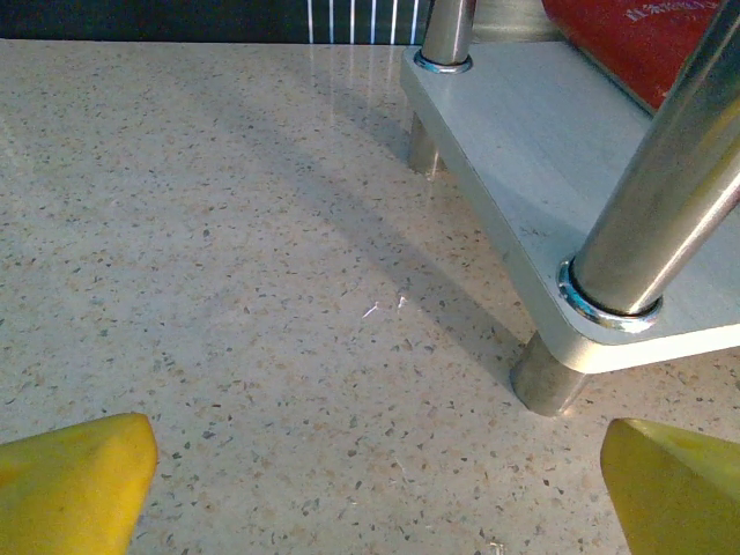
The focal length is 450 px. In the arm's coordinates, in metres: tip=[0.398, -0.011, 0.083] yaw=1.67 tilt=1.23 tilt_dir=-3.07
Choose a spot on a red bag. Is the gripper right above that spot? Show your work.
Red bag: at (641, 41)
Spot straight below the gripper: (361, 534)
Gap right in the image ≈ 0.127 m
Gap up in the image ≈ 0.193 m
Image right, in the arm's axes = (cos(yaw), sin(yaw)) = (cos(1.67), sin(1.67)) = (-0.099, 0.995)
Image up, in the arm's axes = (-sin(yaw), cos(yaw)) = (-0.995, -0.099)
Move = gap right × image right + gap up × image up = 0.127 × (-0.099, 0.995) + 0.193 × (-0.995, -0.099) = (-0.205, 0.107) m
New position = tip + move = (0.398, -0.011) + (-0.205, 0.107) = (0.193, 0.096) m
Distance to move = √((-0.205)² + 0.107²) = 0.231 m
Lined up (within 0.02 m)? 0.231 ≥ 0.02, so no
